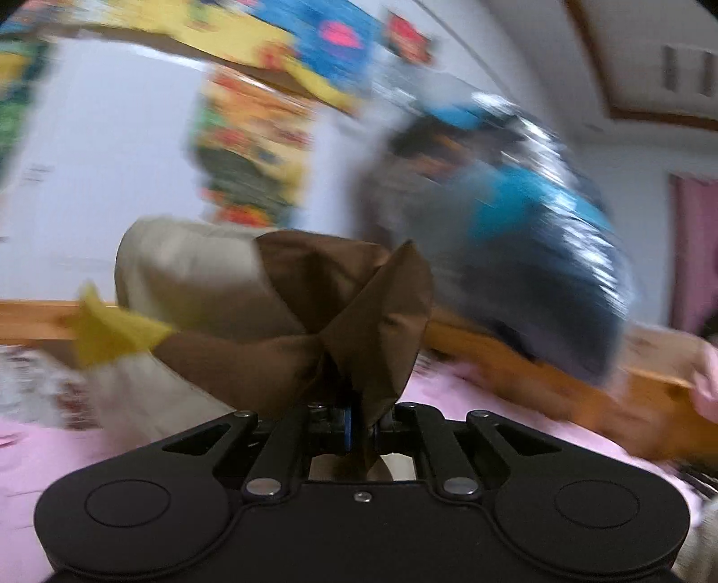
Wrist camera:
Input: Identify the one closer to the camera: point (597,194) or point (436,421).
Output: point (436,421)
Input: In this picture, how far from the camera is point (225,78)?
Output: approximately 0.485 metres
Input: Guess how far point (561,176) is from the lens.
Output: approximately 0.460 metres
